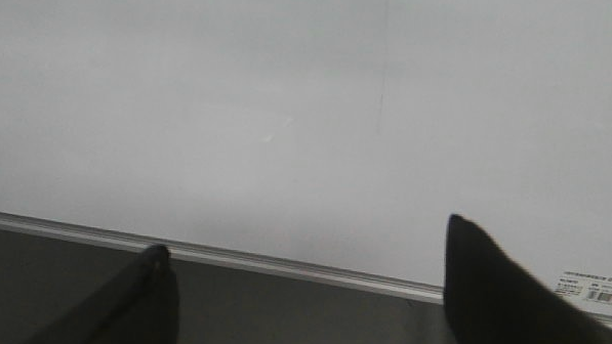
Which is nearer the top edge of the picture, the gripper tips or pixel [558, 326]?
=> the gripper tips
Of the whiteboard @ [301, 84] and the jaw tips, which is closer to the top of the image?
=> the whiteboard @ [301, 84]
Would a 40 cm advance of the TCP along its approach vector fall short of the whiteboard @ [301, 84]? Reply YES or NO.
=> NO
